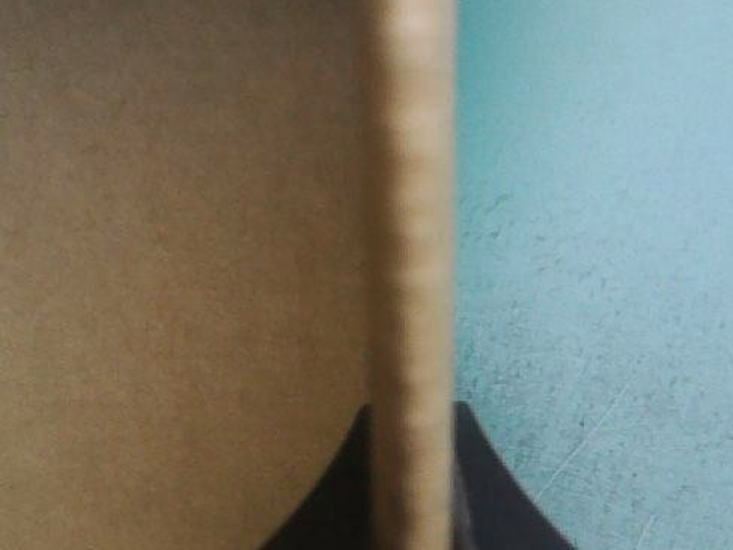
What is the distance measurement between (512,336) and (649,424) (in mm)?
75

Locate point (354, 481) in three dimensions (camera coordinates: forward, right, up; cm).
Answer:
(9.3, -0.1, -2.6)

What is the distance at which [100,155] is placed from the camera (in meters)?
0.175

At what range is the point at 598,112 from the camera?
1.323 feet

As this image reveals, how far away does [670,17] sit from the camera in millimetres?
419

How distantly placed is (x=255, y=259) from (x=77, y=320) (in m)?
0.047

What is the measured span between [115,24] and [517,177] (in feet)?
0.874

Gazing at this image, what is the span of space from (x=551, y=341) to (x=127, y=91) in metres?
0.251

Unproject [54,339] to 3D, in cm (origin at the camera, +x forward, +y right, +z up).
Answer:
(18.7, -7.6, -1.6)

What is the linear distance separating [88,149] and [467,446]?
11.8 cm

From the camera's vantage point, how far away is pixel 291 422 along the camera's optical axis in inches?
7.25

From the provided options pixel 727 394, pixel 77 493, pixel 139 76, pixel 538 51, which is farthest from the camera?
pixel 538 51

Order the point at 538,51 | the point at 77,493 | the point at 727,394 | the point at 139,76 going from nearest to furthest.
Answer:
the point at 139,76 → the point at 77,493 → the point at 727,394 → the point at 538,51

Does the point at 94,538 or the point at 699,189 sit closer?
the point at 94,538

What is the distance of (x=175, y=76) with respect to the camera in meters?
0.168

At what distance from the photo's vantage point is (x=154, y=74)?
0.169 m

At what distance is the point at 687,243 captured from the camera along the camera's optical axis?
370 mm

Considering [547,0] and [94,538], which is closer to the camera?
[94,538]

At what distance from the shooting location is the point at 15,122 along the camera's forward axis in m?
0.176

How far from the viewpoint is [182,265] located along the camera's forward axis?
0.587 feet

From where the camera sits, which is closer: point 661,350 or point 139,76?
point 139,76

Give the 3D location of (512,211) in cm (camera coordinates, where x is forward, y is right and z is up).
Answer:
(39.0, 7.7, 3.4)

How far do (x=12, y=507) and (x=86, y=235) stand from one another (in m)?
0.076
